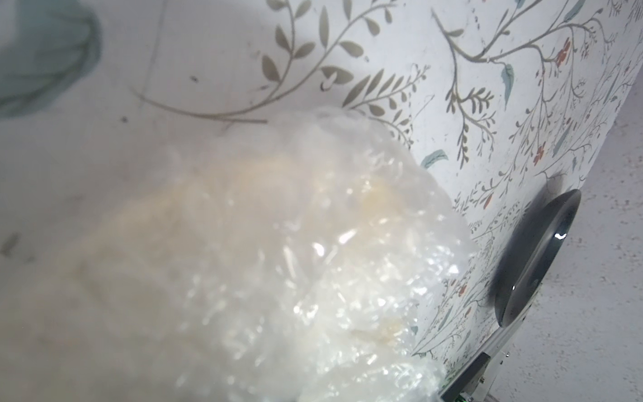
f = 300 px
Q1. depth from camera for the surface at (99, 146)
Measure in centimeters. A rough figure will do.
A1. Approx. 6 cm

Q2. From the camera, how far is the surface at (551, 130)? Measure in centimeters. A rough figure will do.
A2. Approx. 27 cm

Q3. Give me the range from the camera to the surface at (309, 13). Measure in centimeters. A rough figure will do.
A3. Approx. 8 cm

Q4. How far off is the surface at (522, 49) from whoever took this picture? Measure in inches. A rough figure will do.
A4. Approx. 7 in

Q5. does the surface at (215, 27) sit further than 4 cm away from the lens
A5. Yes

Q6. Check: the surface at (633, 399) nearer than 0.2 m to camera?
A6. No

